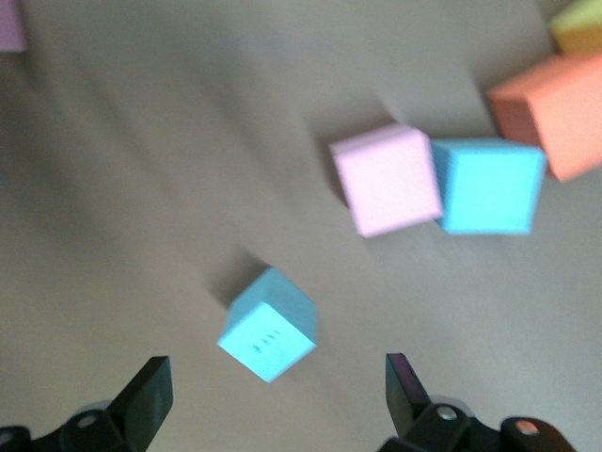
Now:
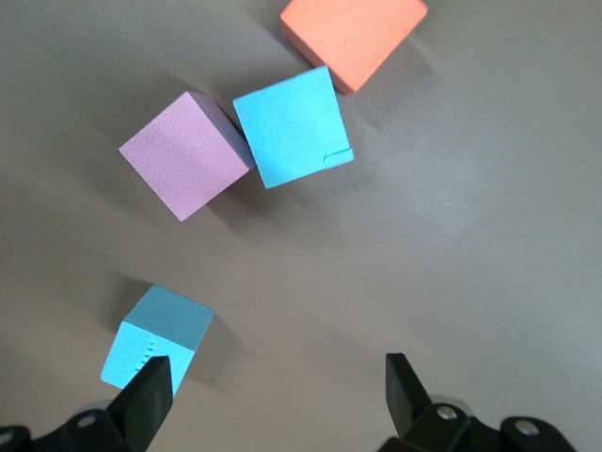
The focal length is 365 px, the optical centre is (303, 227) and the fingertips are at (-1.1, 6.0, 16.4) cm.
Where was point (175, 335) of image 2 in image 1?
[299, 324]
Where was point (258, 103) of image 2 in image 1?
[475, 161]
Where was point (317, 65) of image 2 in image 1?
[522, 141]
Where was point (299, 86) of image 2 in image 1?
[515, 160]
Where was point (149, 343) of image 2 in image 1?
[277, 326]
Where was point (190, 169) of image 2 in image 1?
[390, 195]
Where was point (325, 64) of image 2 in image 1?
[543, 147]
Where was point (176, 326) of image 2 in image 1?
[297, 315]
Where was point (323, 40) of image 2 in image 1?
[554, 130]
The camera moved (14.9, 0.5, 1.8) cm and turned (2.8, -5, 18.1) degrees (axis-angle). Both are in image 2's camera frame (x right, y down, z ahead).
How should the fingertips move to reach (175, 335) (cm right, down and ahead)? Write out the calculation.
Same point in image 1: (299, 324)
Lens distortion: small
With the camera's turn undone = (299, 324) rotated by (-2.8, 5, -18.1) degrees = (364, 335)
Parallax in x = 364 - 175 = 189 px
Pixels from centre = 364 - 303 = 61 px
Depth = (focal length * move right - pixels from centre * move ahead) / parallax = (365 * 14.9 - 61 * 1.8) / 189 = (5438.5 - 109.8) / 189 = 5328.7 / 189 = 28.2 cm
Right of the camera = (x - centre x) * depth / focal length = (175 - 303) * 28.2 / 365 = -9.9 cm
Down from the camera = (y - centre y) * depth / focal length = (335 - 227) * 28.2 / 365 = 8.3 cm
From the fingertips = (right, down, depth) - fingertips = (-9.9, 8.3, 28.2) - (-1.1, 6.0, 16.4) = (-8.8, 2.3, 11.8) cm
Between the fingers? no
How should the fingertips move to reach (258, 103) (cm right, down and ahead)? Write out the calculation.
Same point in image 1: (475, 161)
Lens distortion: small
With the camera's turn undone = (475, 161) rotated by (-2.8, 5, -18.1) degrees = (485, 120)
Parallax in x = 485 - 258 = 227 px
Pixels from centre = 485 - 303 = 182 px
Depth = (focal length * move right - pixels from centre * move ahead) / parallax = (365 * 14.9 - 182 * 1.8) / 227 = (5438.5 - 327.6) / 227 = 5110.9 / 227 = 22.5 cm
Right of the camera = (x - centre x) * depth / focal length = (258 - 303) * 22.5 / 365 = -2.8 cm
Down from the camera = (y - centre y) * depth / focal length = (103 - 227) * 22.5 / 365 = -7.6 cm
From the fingertips = (right, down, depth) - fingertips = (-2.8, -7.6, 22.5) - (-1.1, 6.0, 16.4) = (-1.7, -13.6, 6.1) cm
Between the fingers? no
